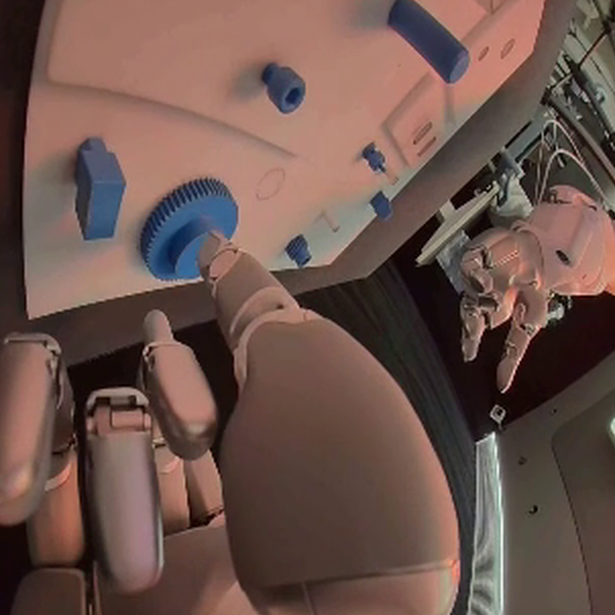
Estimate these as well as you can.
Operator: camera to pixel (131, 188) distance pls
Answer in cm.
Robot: Somewhere near 10.3 cm.
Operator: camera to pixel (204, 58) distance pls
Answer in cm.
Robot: Somewhere near 7.5 cm.
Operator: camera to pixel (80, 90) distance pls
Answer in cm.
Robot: Somewhere near 5.9 cm.
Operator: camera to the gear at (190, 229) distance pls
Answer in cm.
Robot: Somewhere near 13.2 cm.
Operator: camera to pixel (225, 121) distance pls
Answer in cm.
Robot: Somewhere near 10.2 cm.
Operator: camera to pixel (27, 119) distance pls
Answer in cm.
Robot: Somewhere near 5.0 cm.
